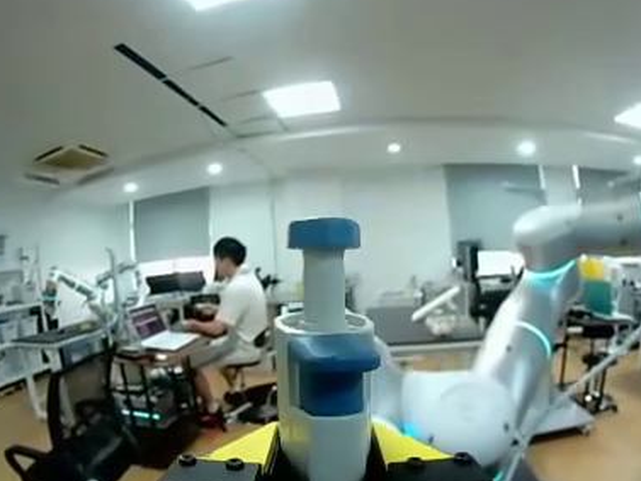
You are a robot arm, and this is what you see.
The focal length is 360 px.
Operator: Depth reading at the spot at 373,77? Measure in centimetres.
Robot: approximately 279 cm
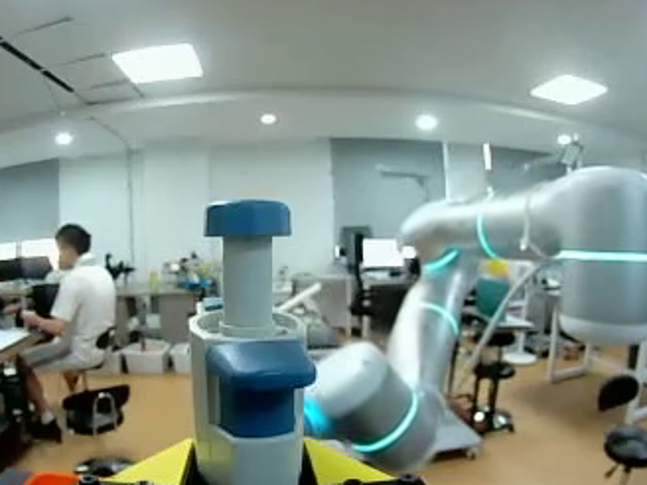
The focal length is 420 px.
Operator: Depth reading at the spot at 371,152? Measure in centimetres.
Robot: approximately 566 cm
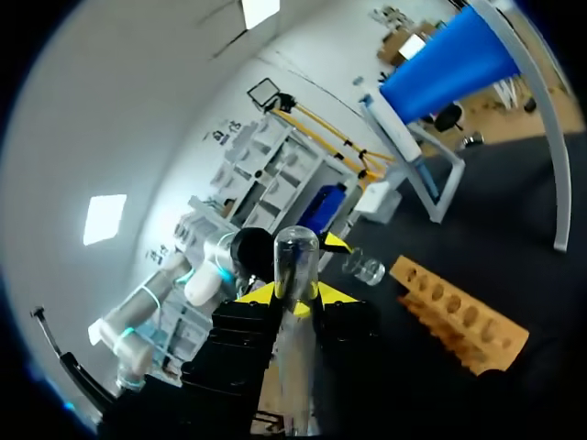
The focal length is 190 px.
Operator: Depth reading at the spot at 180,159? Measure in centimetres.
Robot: approximately 220 cm
